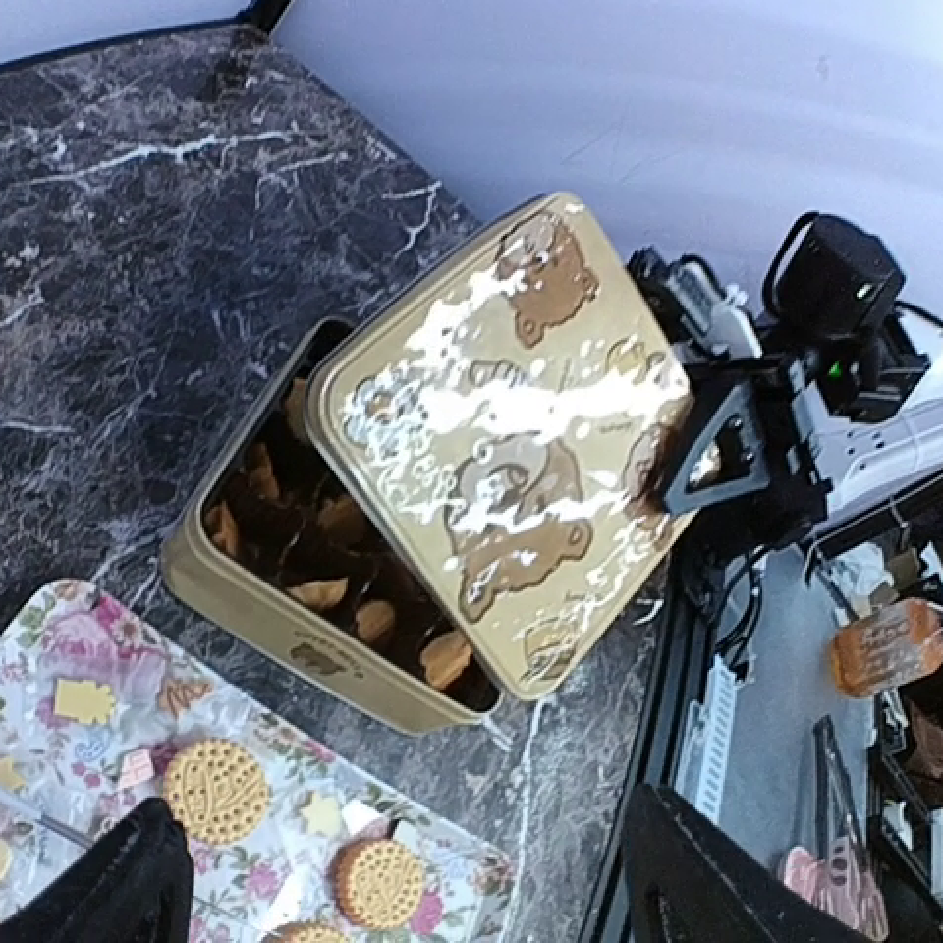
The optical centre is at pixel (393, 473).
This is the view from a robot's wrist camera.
What move, in cm along the camera axes (x right, y forward, z up), would bring the gripper's fingertips exactly to the golden cookie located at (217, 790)?
(-7.9, 17.3, -8.4)
